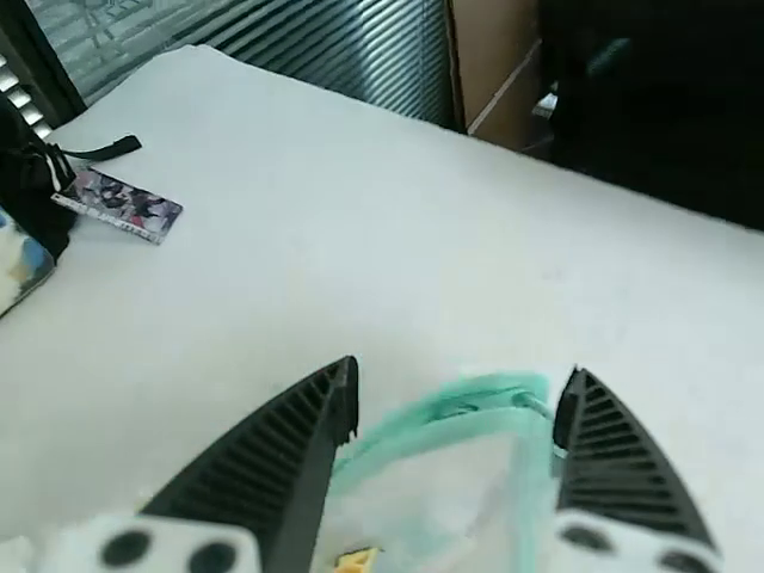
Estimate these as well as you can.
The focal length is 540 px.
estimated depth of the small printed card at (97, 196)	50 centimeters.
